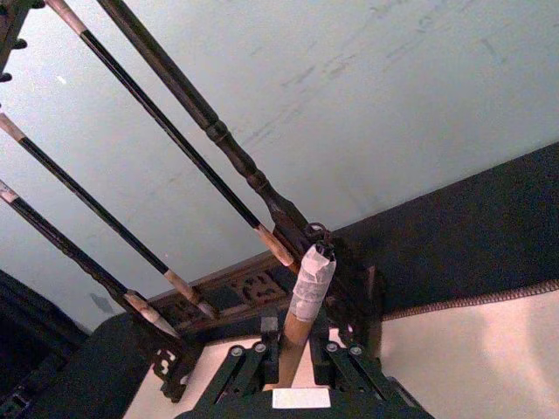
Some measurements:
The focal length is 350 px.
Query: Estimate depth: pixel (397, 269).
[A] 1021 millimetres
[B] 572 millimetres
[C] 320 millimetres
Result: [C]
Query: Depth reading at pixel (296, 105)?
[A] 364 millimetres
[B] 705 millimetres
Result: [A]
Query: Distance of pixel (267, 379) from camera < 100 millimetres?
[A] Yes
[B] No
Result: [B]
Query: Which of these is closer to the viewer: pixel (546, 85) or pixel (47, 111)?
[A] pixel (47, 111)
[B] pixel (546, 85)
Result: [B]
